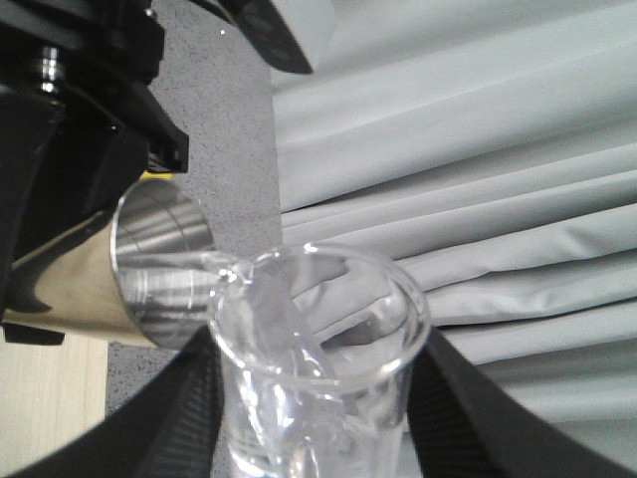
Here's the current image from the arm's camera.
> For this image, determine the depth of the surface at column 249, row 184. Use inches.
23.5
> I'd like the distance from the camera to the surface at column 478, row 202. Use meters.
0.572
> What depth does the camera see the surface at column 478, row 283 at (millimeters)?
542
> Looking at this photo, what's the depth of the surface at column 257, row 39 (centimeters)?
15.7
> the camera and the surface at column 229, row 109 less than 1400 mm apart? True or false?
True
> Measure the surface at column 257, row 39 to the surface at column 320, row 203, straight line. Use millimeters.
523
